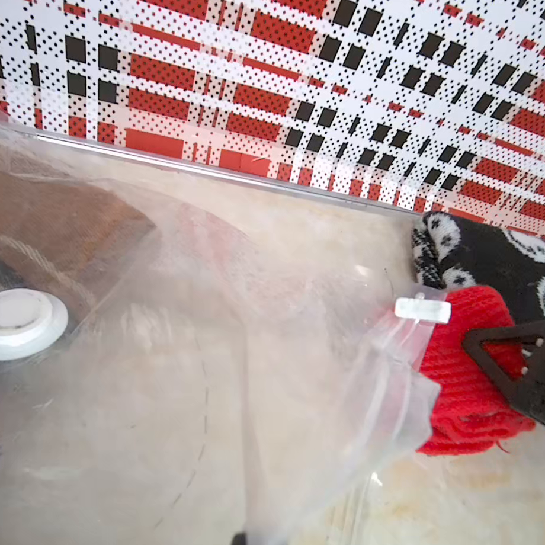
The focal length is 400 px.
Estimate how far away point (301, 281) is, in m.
0.41
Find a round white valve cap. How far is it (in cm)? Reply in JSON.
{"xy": [18, 320], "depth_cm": 26.6}
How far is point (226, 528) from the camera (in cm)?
25.3
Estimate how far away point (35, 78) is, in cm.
41.9
